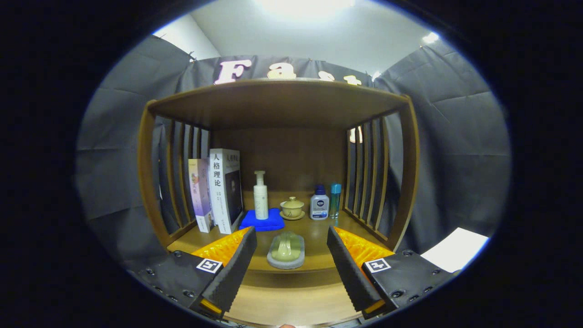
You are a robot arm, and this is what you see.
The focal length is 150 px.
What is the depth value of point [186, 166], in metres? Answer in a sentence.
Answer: Measured from the camera, point [186, 166] is 0.339 m away.
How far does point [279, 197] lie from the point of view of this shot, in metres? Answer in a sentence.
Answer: From the viewpoint of this photo, point [279, 197] is 0.536 m away.
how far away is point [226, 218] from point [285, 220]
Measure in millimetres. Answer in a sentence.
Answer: The direct distance between point [285, 220] and point [226, 218] works out to 195 mm.
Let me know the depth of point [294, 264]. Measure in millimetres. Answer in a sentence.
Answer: The range from the camera to point [294, 264] is 225 mm.
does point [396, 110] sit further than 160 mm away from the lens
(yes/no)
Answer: Yes
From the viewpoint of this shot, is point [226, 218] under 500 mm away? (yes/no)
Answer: Yes
